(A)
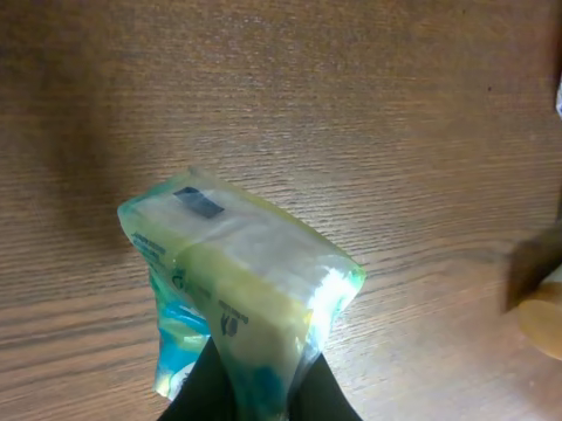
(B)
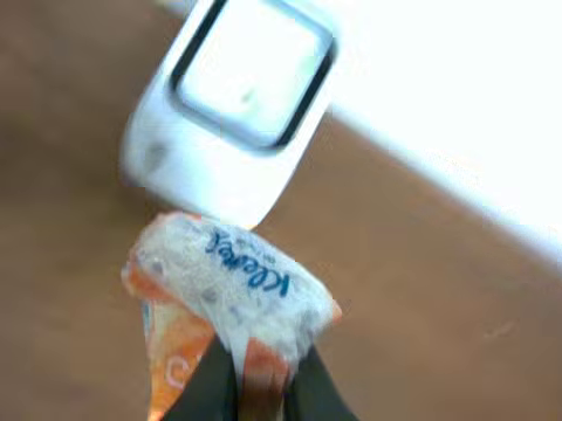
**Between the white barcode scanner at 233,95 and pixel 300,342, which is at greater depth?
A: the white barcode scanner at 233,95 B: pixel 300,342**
A

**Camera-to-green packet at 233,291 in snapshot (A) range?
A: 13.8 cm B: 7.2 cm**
B

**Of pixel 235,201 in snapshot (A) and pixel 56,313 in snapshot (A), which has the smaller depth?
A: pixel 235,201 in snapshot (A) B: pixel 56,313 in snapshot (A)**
A

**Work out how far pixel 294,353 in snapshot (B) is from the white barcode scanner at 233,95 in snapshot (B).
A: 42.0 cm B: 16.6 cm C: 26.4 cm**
B

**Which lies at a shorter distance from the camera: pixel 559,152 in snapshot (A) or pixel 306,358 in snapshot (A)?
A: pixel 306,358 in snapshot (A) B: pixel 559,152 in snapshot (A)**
A

